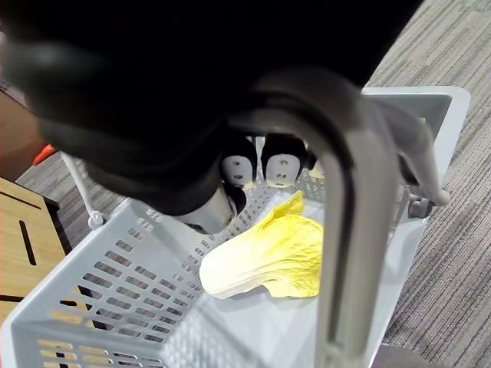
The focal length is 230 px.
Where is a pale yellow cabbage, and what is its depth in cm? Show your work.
Position in the image: (268, 261)
Edges: (246, 230), (289, 297)
Apparent span = sqrt((289 - 246)^2 + (297 - 230)^2) = 80 px
True span ≈ 10.2 cm
Distance = focal length * true span / apparent span = 230 * 10.2 / 80 = 29.3 cm
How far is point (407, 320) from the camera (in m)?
0.469
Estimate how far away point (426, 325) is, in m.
0.457
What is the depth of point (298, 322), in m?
0.288
